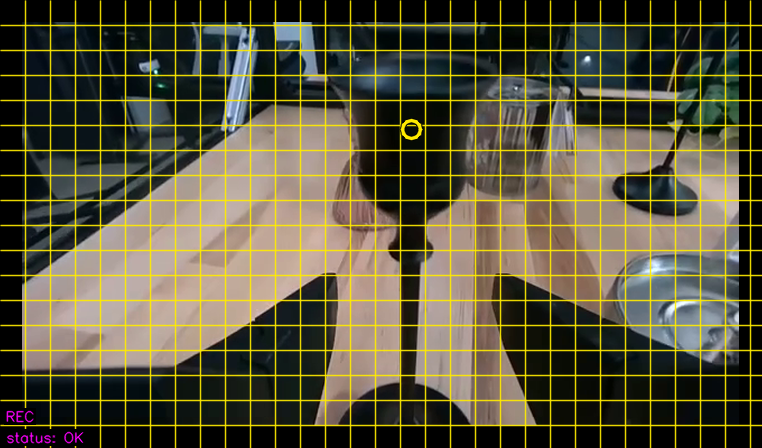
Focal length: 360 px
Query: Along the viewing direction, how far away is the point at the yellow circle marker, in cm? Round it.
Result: 6
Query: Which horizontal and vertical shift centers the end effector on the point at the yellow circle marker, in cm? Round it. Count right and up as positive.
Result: -1, 5
